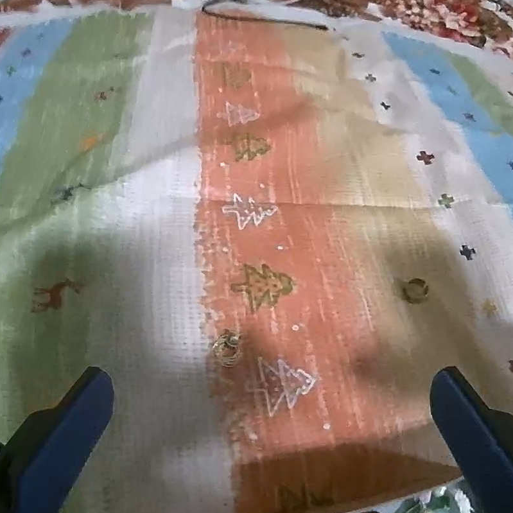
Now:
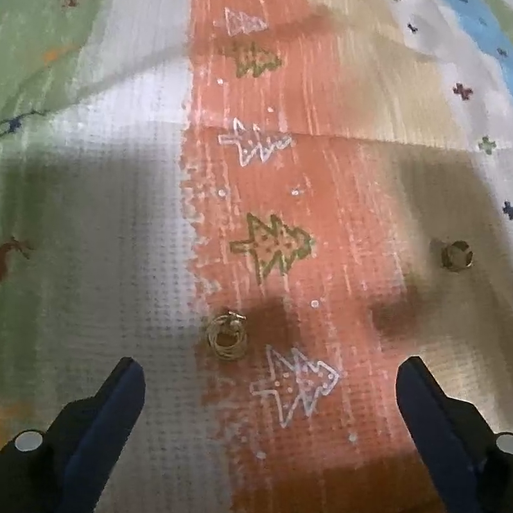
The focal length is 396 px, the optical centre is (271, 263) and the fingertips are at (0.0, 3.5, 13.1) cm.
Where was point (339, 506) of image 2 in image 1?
[319, 481]
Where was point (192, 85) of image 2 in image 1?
[201, 168]
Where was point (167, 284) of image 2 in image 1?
[184, 313]
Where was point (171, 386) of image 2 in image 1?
[186, 385]
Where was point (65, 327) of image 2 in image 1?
[108, 342]
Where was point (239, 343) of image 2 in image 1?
[237, 355]
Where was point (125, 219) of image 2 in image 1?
[153, 268]
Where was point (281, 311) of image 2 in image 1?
[269, 332]
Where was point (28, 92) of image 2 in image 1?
[75, 169]
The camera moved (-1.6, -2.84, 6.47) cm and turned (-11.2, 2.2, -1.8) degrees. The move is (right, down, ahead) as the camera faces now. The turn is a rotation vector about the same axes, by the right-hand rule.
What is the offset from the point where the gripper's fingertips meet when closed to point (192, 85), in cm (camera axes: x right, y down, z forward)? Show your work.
In image 1: (201, 168)
Lens distortion: too large to triangulate
Depth ≈ 21.8 cm
Right of the camera ≈ -4.8 cm
Down from the camera ≈ -10.8 cm
From the fingertips = (right, down, depth) - fingertips = (-4.8, -10.8, 21.8) - (0.0, 3.5, 13.1) = (-4.8, -14.3, 8.7) cm
Between the fingers? no
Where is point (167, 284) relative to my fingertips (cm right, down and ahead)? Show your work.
In image 1: (184, 313)
Lens distortion: small
Without the rotation = (184, 313) rotated by (11.2, -2.2, 1.8) degrees = (168, 232)
Disparity in y = 232 - 284 = -52 px
Pixels from centre = 232 - 263 = -31 px
Depth = (focal length · move down - pixels from centre · move ahead) / disparity = (396 · (-2.84) - (-31) · 6.47) / (-52) = (-1124.64 - (-200.57)) / (-52) = -924.07 / (-52) = 17.8 cm
Right of the camera = (x - centre x) · depth / focal length = (167 - 271) · 17.8 / 396 = -4.7 cm
Down from the camera = (y - centre y) · depth / focal length = (284 - 263) · 17.8 / 396 = 0.9 cm
From the fingertips = (right, down, depth) - fingertips = (-4.7, 0.9, 17.8) - (0.0, 3.5, 13.1) = (-4.7, -2.6, 4.7) cm
Between the fingers? no
